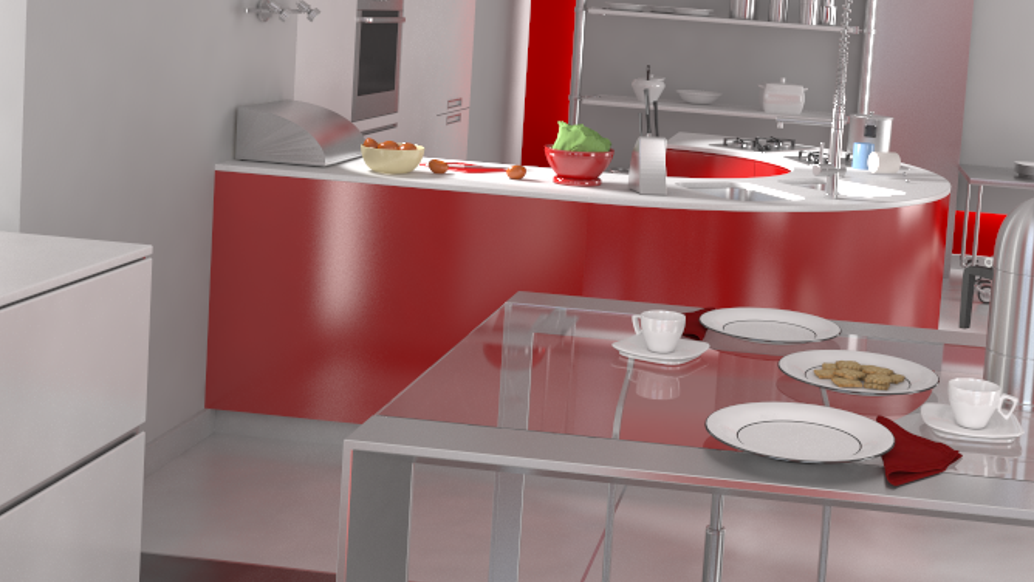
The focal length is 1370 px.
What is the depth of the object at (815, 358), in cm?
184.4
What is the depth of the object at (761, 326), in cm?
208.2
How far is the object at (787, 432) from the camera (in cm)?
156.1
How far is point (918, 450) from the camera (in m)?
1.541
